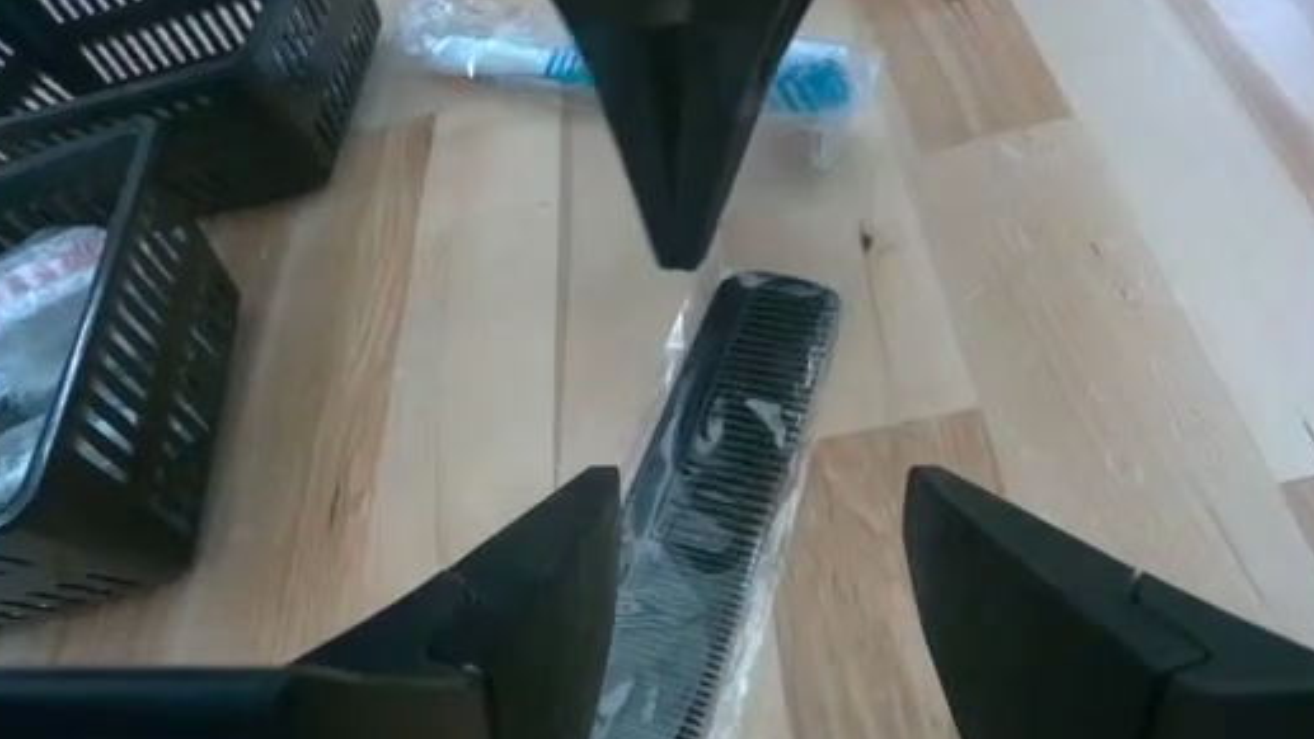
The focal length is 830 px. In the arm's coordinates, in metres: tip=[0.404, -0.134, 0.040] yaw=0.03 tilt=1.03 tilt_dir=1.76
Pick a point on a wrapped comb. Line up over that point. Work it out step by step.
Wrapped comb: pixel (720, 504)
Where the gripper would land: (834, 635)
Offset right in the image ≈ -0.020 m
Offset up in the image ≈ 0.028 m
Image right, in the arm's axes = (cos(yaw), sin(yaw)) = (cos(0.03), sin(0.03)) = (1.000, 0.030)
Image up, in the arm's axes = (-sin(yaw), cos(yaw)) = (-0.030, 1.000)
Move = offset right × image right + offset up × image up = -0.020 × (1.000, 0.030) + 0.028 × (-0.030, 1.000) = (-0.021, 0.027) m
Goal = tip + move = (0.404, -0.134) + (-0.021, 0.027) = (0.383, -0.107) m
Length of the move = √((-0.021)² + 0.027²) = 0.034 m
Lined up to begin with (within 0.02 m)? 0.034 ≥ 0.02, so no
